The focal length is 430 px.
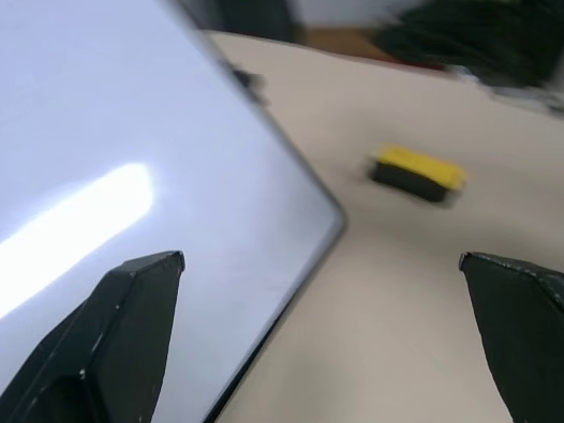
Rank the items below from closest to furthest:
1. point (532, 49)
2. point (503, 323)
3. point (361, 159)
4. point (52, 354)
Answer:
1. point (52, 354)
2. point (503, 323)
3. point (532, 49)
4. point (361, 159)

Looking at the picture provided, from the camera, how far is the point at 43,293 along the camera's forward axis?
5.74 inches

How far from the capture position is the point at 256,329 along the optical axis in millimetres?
195

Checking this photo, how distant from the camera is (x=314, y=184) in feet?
0.95

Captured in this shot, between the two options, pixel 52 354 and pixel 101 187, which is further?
pixel 101 187

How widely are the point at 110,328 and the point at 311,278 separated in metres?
0.19

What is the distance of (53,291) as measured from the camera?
14.8 cm

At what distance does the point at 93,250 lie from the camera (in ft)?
0.55

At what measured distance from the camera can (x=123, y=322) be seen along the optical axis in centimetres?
6.7

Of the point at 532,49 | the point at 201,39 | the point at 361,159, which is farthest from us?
the point at 361,159

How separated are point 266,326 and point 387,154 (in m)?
0.20

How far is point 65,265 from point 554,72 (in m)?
0.25

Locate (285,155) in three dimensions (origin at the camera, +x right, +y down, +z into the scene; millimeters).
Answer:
(3, -36, 280)

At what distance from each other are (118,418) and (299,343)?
0.16 meters

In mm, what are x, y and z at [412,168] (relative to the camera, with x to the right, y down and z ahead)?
(104, -34, 337)

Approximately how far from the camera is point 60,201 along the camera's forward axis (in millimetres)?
168

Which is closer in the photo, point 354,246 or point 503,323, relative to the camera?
point 503,323

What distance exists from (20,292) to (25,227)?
2.6 cm

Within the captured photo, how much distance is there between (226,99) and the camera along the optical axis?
0.27m

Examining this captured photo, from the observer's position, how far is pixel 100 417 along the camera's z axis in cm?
6.1

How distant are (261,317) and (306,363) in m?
0.03

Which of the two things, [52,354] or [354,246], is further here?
[354,246]

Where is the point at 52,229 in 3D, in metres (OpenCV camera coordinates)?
(-0.087, 0.007, 0.160)
